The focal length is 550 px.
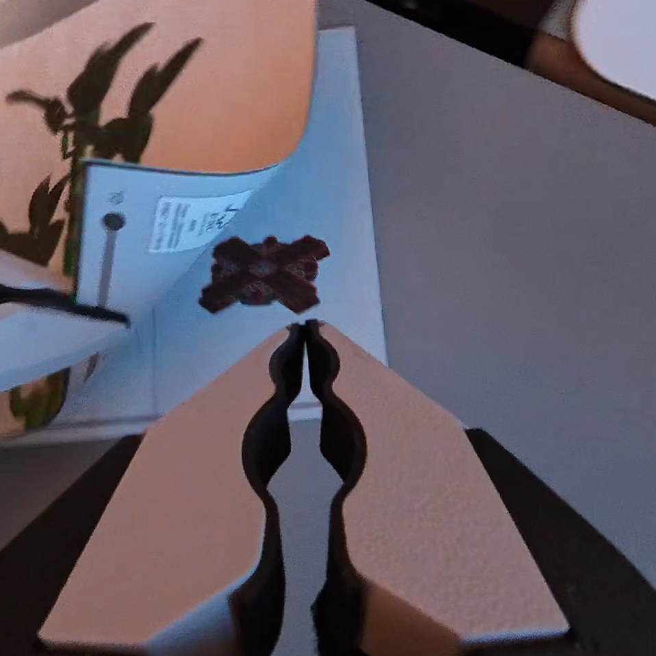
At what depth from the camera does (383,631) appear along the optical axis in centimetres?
6.6

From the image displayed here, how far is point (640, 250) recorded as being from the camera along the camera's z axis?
0.740 ft

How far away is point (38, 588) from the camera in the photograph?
0.216 ft

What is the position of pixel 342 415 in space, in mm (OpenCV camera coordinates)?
(2, 17, 100)

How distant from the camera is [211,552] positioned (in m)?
0.071

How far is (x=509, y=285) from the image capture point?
0.741 feet

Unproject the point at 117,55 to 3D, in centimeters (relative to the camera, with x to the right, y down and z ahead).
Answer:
(-9.2, -11.5, 24.9)

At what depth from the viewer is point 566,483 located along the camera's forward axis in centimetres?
20.2

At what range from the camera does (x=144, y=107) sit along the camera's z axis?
234 millimetres

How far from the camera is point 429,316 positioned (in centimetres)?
22.5

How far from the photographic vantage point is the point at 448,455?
3.55 inches
